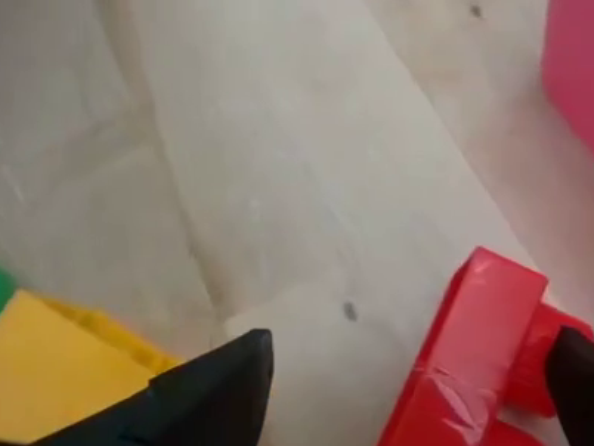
How far off is the red block at pixel column 478, row 389 from whoever took this picture? A rough figure will do.
10 cm
For the next grasp on the red block at pixel column 478, row 389, shift left or shift right?
right
